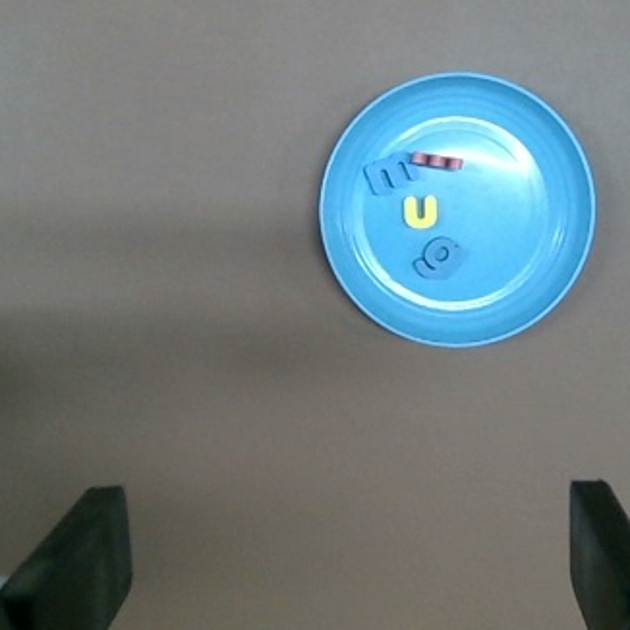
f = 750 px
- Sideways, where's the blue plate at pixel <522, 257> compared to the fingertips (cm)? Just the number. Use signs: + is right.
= 10.6
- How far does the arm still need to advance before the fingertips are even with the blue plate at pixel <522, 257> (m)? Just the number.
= 0.392
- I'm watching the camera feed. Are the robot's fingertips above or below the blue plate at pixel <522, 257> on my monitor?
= below
